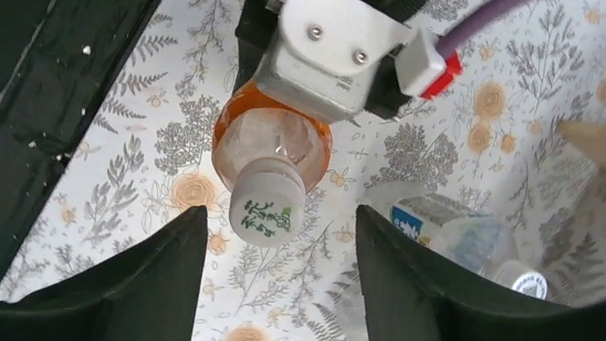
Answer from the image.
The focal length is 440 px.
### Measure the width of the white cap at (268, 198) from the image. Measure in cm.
2.8

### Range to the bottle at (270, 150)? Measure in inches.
7.5

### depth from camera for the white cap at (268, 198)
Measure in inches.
6.5

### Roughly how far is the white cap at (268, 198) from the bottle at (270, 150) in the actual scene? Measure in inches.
1.3

